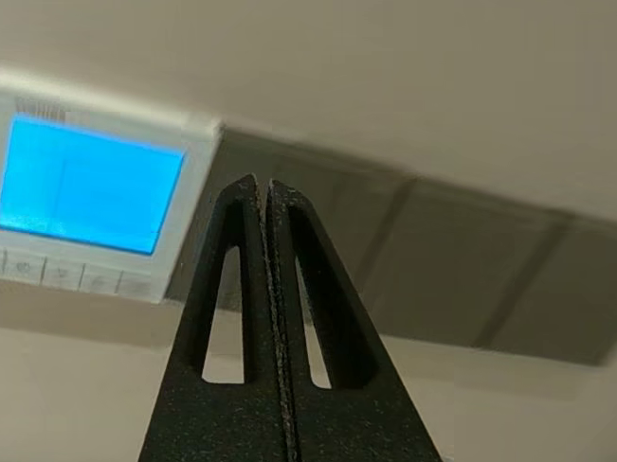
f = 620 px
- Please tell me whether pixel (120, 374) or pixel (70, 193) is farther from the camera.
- pixel (120, 374)
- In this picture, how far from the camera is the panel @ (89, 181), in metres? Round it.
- approximately 0.23 m
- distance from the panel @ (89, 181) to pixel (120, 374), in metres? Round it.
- approximately 0.13 m
